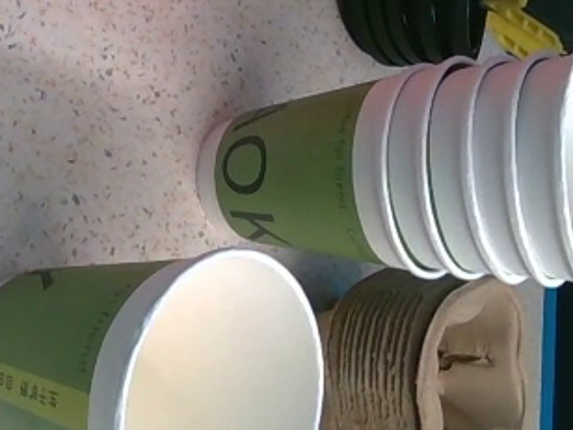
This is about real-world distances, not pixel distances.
From point column 86, row 183, how far is point column 43, row 215?
2.5 centimetres

From point column 15, row 228, how far is point column 266, row 114?
12.7 centimetres

From point column 8, row 131, how far is point column 0, row 349?
8.8 centimetres

From this vantage point, how far off is point column 8, row 131?
26.8 centimetres

